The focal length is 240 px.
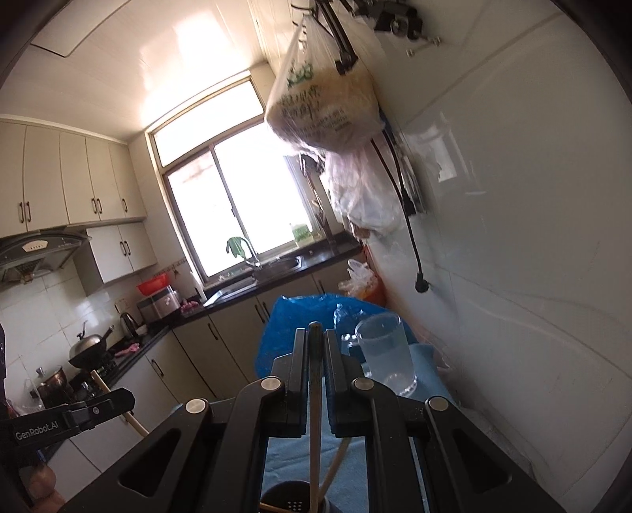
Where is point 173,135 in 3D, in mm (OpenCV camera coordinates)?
(-1330, -1341, 1794)

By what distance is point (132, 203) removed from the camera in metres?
1.652

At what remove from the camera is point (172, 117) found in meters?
1.718

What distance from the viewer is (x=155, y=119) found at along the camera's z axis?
162.6cm

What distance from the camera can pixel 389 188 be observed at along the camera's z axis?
0.523 metres

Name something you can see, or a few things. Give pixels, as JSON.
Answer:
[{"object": "holder", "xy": [288, 499]}]

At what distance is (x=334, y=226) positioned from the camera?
5.997 feet

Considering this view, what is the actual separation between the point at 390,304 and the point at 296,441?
3.082 feet

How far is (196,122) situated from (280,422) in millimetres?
2500

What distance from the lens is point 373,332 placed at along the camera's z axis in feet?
1.282

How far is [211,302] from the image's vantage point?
1.560 m

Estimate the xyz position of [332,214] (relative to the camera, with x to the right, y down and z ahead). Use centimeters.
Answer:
(16.2, -44.4, 176.9)

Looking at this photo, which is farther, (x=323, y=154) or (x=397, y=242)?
(x=397, y=242)

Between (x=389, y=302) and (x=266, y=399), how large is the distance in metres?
1.230

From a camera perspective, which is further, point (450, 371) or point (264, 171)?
point (264, 171)

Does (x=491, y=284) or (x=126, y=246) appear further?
(x=126, y=246)

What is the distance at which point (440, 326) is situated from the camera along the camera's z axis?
590 mm

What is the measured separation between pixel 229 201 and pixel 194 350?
1246 millimetres
